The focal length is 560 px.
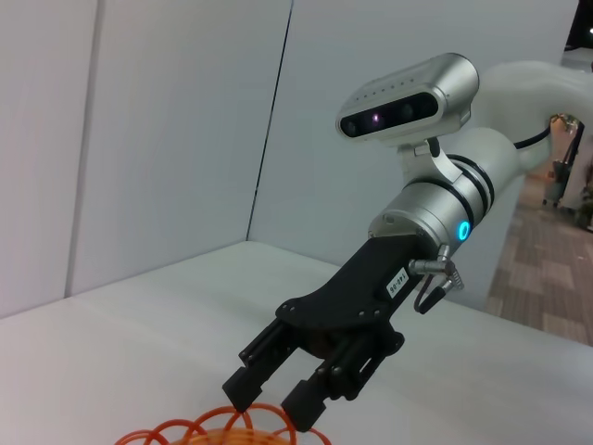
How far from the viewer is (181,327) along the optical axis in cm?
54.7

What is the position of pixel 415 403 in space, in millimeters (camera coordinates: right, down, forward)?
(108, 154, 491)

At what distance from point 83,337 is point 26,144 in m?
0.170

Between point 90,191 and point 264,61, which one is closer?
point 90,191

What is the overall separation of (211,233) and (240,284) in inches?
4.62

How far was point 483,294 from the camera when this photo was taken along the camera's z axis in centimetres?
77.7

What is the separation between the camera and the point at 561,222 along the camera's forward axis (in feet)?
11.943

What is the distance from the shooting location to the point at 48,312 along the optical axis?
20.66 inches

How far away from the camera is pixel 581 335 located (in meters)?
1.863

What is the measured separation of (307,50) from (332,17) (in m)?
0.055

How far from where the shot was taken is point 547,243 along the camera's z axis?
3214mm

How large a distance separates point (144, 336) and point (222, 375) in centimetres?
8.9

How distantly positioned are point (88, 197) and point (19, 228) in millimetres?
76

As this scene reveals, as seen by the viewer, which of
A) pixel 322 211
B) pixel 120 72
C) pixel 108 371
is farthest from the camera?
pixel 322 211

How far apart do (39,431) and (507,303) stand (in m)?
1.928

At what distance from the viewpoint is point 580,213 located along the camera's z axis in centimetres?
353.7

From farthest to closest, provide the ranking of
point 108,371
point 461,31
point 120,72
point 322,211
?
point 322,211, point 461,31, point 120,72, point 108,371

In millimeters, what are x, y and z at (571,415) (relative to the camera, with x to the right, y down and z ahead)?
(259, 176, 525)

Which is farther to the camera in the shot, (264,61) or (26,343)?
(264,61)

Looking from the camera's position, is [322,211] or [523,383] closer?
[523,383]

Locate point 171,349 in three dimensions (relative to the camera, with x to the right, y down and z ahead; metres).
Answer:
(-0.105, 0.110, 0.503)

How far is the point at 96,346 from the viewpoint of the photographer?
1.585 ft

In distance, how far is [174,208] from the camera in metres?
0.679
